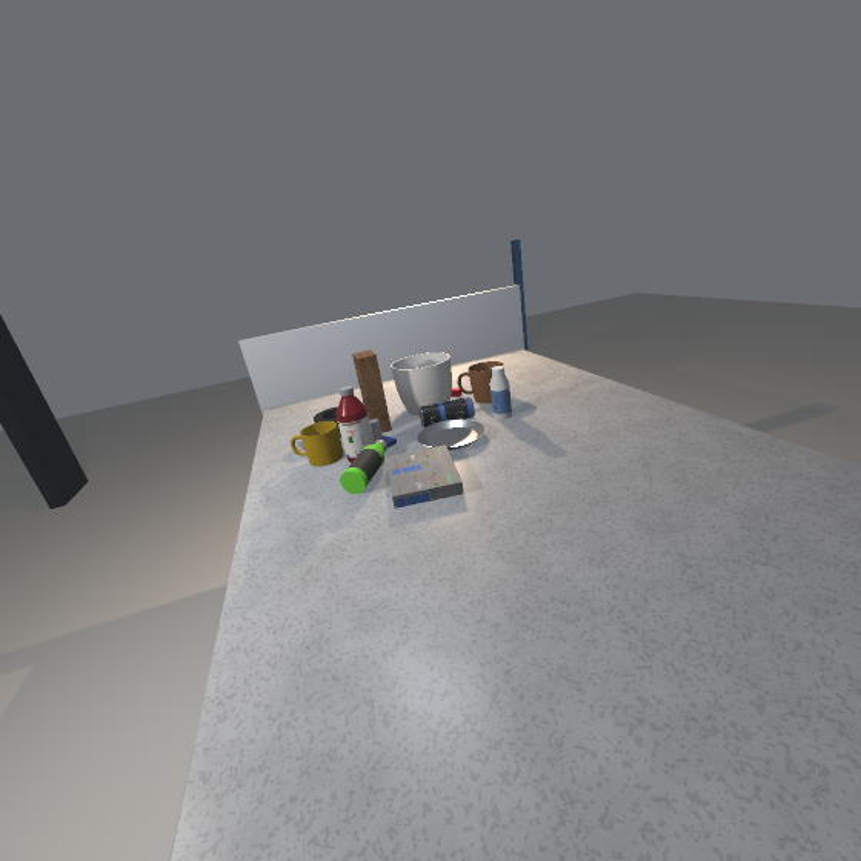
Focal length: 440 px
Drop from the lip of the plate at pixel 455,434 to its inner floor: 1.4 centimeters
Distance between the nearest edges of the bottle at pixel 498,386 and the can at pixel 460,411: 4.4 centimeters
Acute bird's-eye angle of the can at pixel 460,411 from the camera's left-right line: 9°
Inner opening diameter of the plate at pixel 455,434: 15.4 centimeters
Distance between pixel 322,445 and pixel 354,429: 8.7 centimeters
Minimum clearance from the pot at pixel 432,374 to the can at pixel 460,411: 3.7 centimeters
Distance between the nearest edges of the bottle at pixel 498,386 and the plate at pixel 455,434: 6.3 centimeters
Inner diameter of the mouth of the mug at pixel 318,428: 8.2 centimeters
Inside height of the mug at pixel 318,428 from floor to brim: 7.4 centimeters
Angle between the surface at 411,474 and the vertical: 90°
